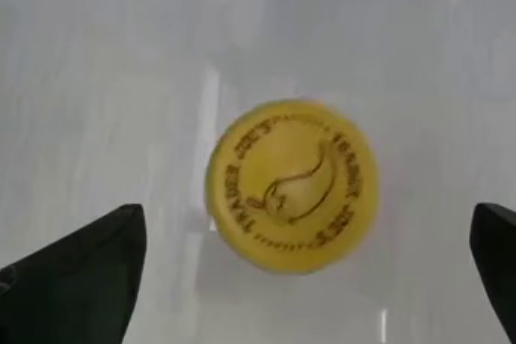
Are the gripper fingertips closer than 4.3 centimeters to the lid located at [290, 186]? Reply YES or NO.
YES
